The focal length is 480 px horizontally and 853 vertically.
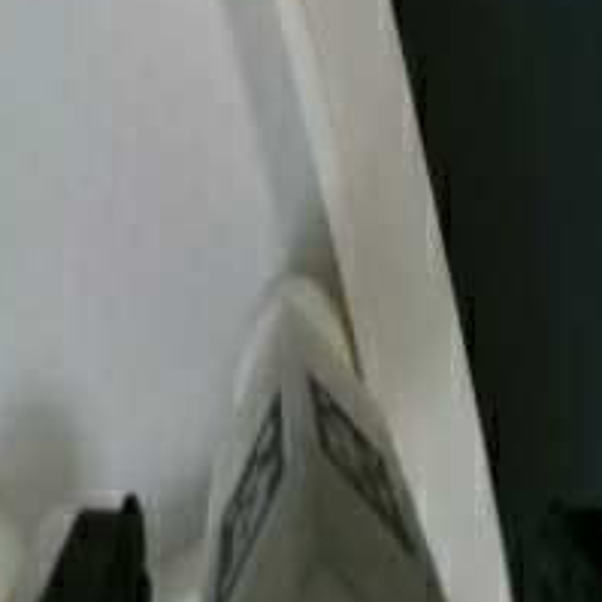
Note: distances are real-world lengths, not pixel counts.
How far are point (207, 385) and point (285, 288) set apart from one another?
0.032 metres

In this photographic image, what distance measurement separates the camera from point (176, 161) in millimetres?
154

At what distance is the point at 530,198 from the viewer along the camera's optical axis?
154 millimetres

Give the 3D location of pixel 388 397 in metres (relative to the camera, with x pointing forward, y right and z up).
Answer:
(0.132, 0.024, -0.015)

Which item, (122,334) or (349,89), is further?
(122,334)

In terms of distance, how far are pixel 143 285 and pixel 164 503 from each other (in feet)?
0.138

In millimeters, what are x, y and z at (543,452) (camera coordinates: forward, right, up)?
(160, 81, -29)

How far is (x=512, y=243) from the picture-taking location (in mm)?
155

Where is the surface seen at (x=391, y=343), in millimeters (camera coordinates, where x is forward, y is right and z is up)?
(130, 25, -7)

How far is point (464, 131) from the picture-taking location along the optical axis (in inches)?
5.99

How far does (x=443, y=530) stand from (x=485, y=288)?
0.159 feet

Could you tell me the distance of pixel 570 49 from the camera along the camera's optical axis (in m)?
0.150

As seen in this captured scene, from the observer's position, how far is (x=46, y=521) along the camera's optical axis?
0.540 ft

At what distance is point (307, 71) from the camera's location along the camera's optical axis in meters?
0.124

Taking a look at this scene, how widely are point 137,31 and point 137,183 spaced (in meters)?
0.026

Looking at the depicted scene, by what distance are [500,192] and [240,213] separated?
0.084 m

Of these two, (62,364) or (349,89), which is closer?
(349,89)

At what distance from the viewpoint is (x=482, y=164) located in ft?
0.501

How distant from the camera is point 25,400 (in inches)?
6.35

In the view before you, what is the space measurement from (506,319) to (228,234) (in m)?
0.093
